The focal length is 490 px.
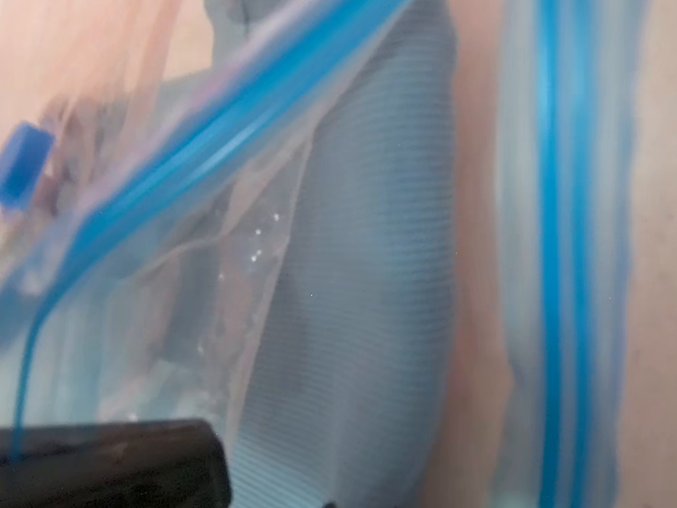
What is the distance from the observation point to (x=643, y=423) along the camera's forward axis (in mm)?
78

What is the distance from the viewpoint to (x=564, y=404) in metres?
0.087

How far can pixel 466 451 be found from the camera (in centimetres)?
9.8

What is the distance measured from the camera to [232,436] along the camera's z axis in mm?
132

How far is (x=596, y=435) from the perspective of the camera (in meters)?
0.083
